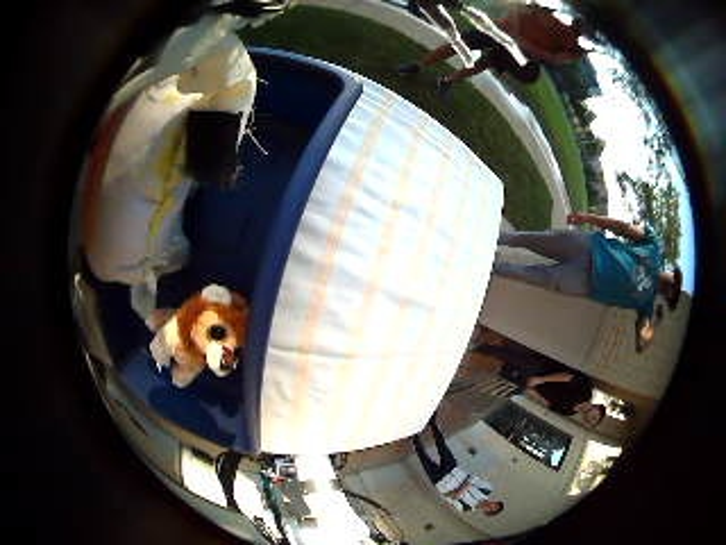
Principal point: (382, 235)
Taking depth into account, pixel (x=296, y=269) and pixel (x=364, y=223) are 9.7 centimeters apart.
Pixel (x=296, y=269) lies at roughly 18.0 centimeters from the camera.
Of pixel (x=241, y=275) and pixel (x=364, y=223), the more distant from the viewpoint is pixel (x=364, y=223).
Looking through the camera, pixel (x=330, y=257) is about 19.5 centimeters away.
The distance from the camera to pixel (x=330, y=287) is 19.8 centimeters.
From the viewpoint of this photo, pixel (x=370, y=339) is 22.9 centimeters away.
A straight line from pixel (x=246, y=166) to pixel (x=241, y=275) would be 11.7 centimeters long.
